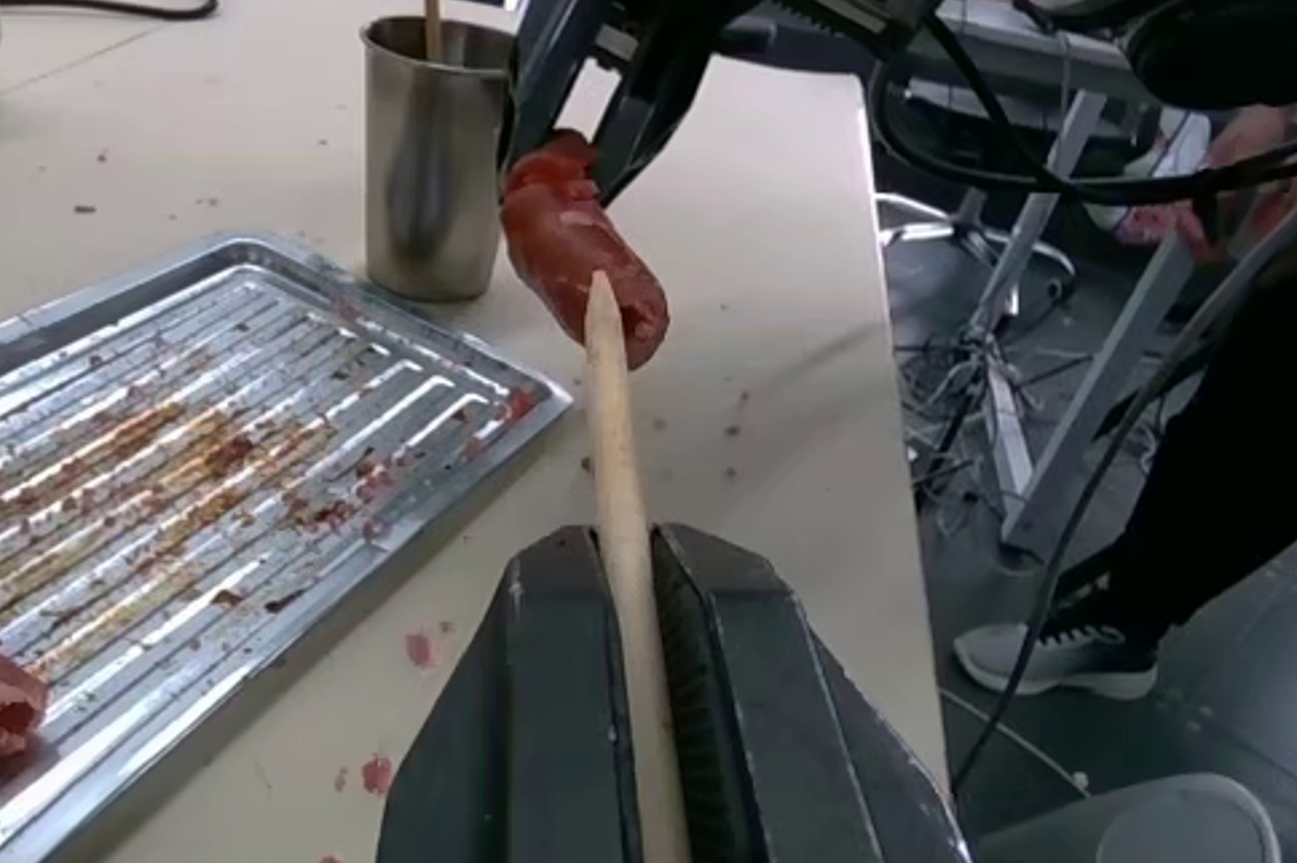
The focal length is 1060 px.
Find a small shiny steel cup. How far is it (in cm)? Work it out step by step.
Pixel: (432, 116)
Edge pixels: (436, 62), (436, 298)
Size in pixels = 298 - 62 = 236 px
Real size: about 8.4 cm
Distance = focal length * real size / size in pixels = 1060 * 8.4 / 236 = 37.7 cm
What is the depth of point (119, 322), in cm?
32.9
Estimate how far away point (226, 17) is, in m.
0.646
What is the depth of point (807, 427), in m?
0.353
